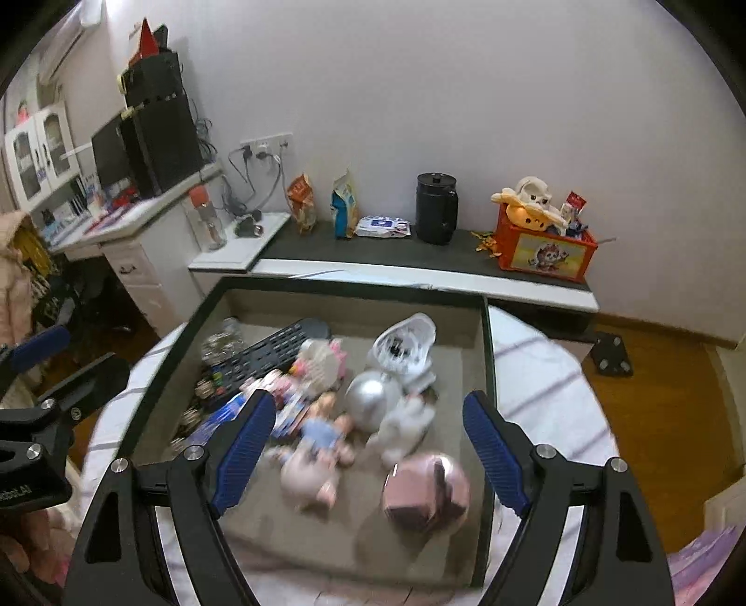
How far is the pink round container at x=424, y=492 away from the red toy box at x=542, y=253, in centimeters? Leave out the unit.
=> 87.6
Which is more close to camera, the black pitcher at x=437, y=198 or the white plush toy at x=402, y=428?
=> white plush toy
